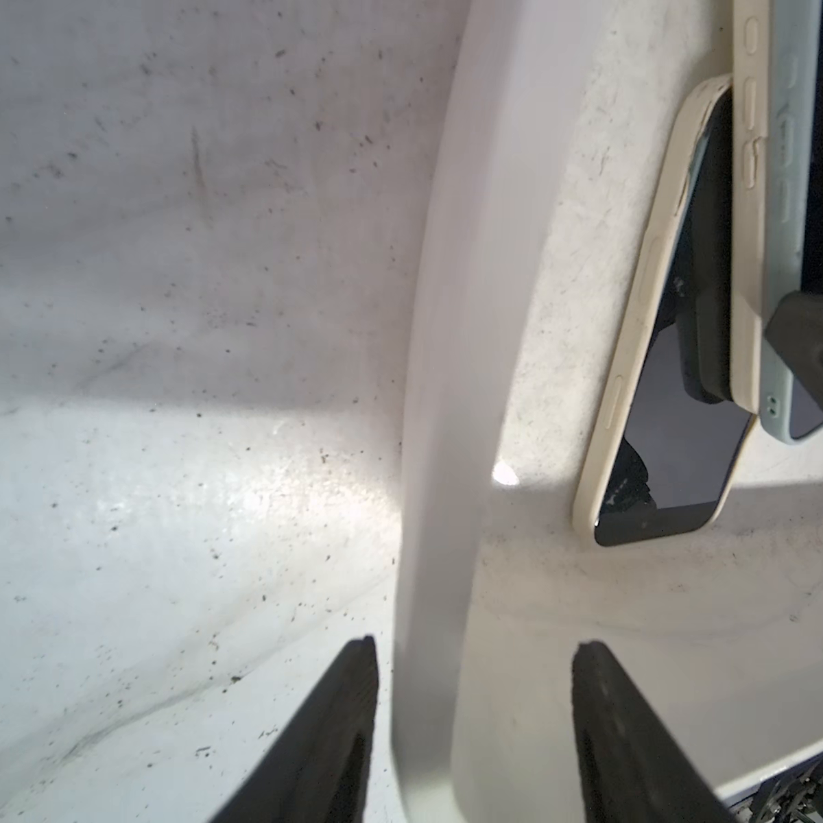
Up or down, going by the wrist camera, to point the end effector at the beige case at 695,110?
up

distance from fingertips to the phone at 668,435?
121 mm

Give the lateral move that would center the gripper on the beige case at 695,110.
right: 62 mm

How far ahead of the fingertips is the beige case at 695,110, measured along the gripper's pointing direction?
94 mm

